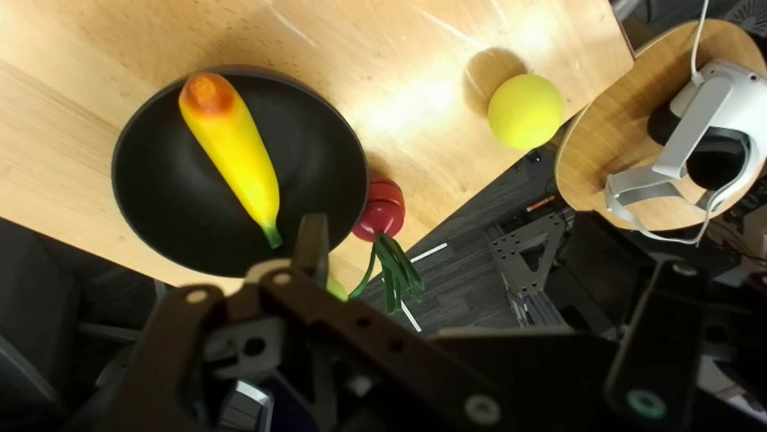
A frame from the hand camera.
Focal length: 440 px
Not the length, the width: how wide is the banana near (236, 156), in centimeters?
About 3.4 cm.
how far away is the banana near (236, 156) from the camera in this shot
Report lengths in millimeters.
About 273 mm.
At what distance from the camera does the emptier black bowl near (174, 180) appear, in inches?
About 12.9 in.
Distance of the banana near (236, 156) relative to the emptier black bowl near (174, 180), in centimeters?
About 8.5 cm.
